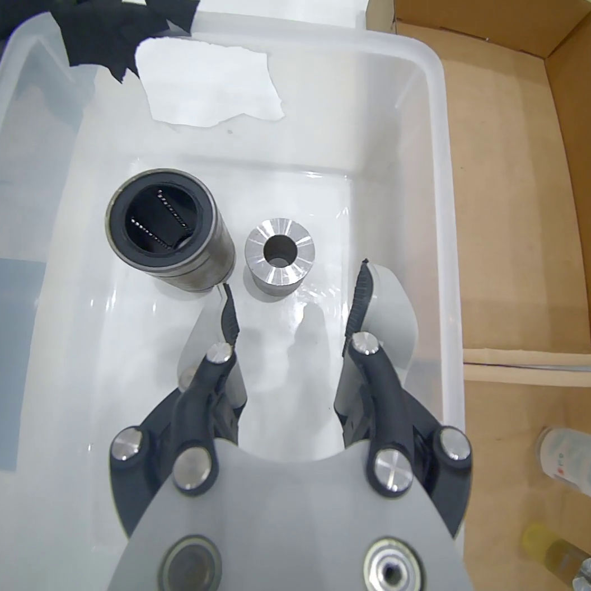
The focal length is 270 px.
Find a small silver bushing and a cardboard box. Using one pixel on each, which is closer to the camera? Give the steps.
Small silver bushing: at (280, 253), depth ≈ 16.2 cm
Cardboard box: at (561, 163), depth ≈ 24.0 cm
Comparison: 16.2 < 24.0
Closer: small silver bushing
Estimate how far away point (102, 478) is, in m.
0.163
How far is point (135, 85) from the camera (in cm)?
13.9
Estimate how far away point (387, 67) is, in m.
0.127
